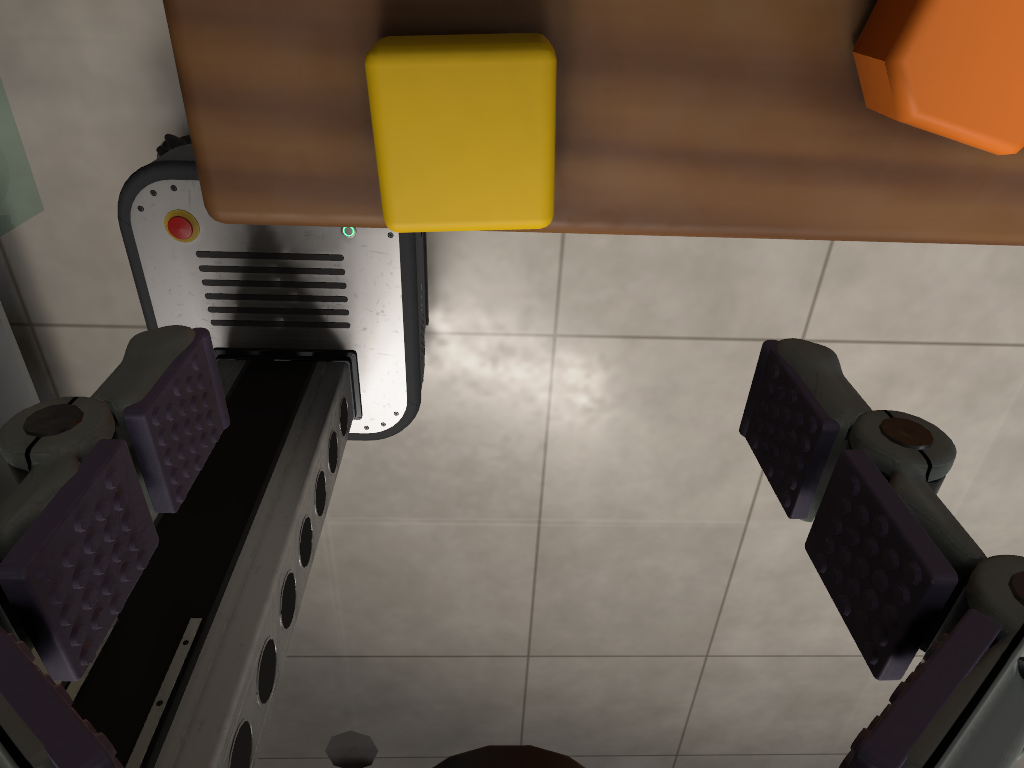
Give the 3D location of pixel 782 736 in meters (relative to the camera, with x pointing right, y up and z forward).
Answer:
(0.841, -1.096, 2.153)

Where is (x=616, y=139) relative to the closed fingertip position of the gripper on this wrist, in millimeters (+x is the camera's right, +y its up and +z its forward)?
(63, 136, 247)

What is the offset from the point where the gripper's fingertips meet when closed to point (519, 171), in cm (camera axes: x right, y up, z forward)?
(0.8, 10.5, 20.5)

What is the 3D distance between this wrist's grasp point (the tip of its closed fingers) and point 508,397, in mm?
1300

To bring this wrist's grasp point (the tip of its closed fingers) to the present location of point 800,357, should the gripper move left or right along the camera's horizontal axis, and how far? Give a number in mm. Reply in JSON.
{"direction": "right", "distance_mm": 58}

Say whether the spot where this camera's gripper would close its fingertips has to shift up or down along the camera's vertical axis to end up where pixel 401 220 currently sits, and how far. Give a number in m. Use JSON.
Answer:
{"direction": "up", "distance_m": 0.083}

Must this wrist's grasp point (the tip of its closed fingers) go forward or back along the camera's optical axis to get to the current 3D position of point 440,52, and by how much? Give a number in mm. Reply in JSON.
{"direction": "forward", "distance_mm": 177}

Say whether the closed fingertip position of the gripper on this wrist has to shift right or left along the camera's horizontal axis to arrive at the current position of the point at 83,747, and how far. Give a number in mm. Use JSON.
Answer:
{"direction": "left", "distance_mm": 35}

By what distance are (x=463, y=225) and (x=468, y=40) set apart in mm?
87

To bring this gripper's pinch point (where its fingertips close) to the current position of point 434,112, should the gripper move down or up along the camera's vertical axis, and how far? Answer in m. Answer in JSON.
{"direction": "up", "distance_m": 0.128}

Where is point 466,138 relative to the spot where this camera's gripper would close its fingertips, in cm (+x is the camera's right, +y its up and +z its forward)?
(-1.8, 11.8, 19.6)

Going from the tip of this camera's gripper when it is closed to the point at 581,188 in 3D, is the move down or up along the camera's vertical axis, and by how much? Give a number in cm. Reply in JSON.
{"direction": "up", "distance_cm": 11.2}

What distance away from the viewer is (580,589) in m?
1.763

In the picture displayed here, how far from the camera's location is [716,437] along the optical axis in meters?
1.513

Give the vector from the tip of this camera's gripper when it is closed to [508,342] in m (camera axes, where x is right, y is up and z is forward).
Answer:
(-0.002, 0.081, 1.229)

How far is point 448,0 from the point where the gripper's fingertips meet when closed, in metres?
0.284

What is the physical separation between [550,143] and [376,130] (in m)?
0.085

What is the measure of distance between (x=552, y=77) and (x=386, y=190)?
0.097m

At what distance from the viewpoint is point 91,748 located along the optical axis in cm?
6.5

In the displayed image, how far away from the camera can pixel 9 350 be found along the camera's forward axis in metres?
1.194
